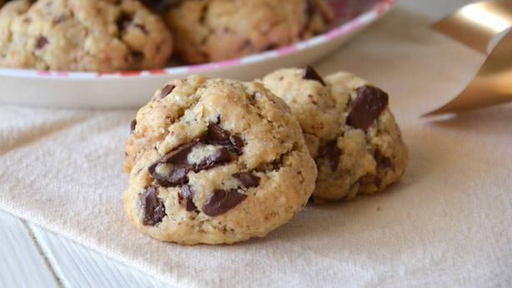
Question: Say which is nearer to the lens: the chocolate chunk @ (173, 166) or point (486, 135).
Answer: The chocolate chunk @ (173, 166)

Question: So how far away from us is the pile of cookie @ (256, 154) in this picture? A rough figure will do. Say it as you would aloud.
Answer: Thirty-four centimetres

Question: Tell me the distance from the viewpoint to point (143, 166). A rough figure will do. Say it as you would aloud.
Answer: Thirty-five centimetres

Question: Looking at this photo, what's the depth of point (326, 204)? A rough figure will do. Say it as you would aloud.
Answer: Thirty-seven centimetres

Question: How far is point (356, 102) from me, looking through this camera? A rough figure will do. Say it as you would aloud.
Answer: Thirty-seven centimetres

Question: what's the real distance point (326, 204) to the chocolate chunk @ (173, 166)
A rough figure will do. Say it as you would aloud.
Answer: Six centimetres

